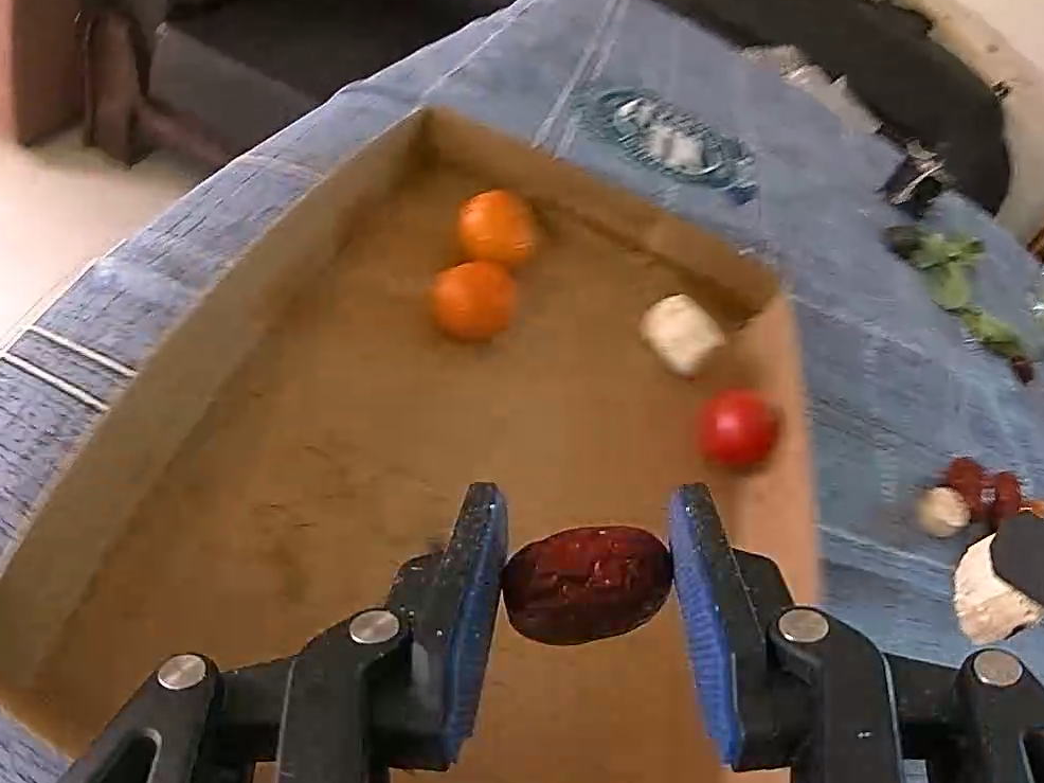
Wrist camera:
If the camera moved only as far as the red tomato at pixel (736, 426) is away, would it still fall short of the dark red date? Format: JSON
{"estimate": "no"}
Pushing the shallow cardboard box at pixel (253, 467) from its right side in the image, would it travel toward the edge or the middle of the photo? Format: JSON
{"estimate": "the edge"}
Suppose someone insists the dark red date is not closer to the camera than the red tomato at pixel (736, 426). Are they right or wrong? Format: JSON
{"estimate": "wrong"}
